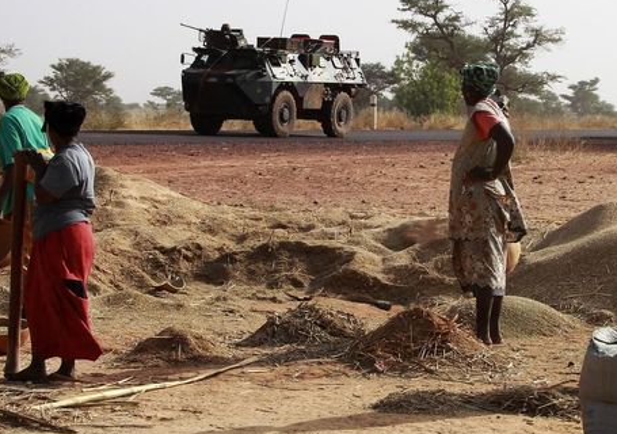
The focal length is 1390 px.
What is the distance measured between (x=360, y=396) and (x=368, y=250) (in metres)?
4.95

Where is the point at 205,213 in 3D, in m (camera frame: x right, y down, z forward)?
(-0.95, -0.03, 12.80)

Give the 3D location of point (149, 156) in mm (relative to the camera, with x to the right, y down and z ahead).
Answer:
(-2212, -842, 19408)

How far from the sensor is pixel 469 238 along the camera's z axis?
7.16m

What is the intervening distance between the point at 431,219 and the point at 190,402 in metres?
6.33

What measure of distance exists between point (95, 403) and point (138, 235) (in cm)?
546

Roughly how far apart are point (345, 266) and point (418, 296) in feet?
2.33

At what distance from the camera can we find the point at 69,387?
253 inches

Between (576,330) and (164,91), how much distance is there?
236 feet

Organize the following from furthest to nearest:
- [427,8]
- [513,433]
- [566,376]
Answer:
[427,8], [566,376], [513,433]

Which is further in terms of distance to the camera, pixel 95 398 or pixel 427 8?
pixel 427 8

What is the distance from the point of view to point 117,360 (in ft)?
24.3

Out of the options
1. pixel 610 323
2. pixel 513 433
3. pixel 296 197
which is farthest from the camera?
pixel 296 197

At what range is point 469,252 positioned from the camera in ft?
23.6

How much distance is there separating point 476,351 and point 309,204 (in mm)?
7419

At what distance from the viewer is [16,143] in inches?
296

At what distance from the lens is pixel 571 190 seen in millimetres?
15663

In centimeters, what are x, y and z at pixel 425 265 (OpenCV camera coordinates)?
(88, 36, 1051)

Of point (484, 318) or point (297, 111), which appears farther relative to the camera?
point (297, 111)

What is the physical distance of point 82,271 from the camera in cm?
645

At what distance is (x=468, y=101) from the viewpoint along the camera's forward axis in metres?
7.23

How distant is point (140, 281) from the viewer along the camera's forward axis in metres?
10.6

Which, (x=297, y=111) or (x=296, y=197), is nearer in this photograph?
(x=296, y=197)
